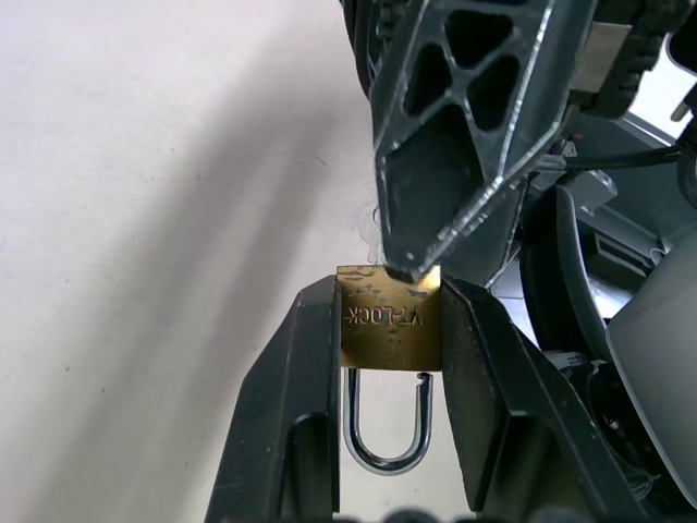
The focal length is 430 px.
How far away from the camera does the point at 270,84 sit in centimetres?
30.5

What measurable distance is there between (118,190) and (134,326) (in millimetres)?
74

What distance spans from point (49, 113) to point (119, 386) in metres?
0.147

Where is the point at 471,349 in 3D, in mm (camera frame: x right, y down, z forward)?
(21, 15, 73)

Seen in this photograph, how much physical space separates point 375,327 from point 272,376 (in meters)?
0.032

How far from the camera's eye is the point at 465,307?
0.079 m

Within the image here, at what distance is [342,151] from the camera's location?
30.5cm

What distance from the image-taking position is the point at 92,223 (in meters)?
0.200

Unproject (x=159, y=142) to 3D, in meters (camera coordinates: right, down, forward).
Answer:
(-0.107, -0.068, 0.240)

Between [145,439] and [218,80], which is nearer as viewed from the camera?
[145,439]

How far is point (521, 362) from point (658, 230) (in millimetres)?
1072

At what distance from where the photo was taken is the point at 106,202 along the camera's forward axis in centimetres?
20.8

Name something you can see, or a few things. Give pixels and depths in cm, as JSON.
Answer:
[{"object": "brass padlock", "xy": [388, 332], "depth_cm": 9.0}]

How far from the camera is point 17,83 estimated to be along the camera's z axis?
21.5cm

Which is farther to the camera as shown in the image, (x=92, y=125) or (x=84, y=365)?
(x=92, y=125)

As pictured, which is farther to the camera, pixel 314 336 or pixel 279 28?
pixel 279 28

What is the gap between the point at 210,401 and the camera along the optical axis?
7.32 inches

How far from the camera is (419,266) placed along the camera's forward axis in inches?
2.82
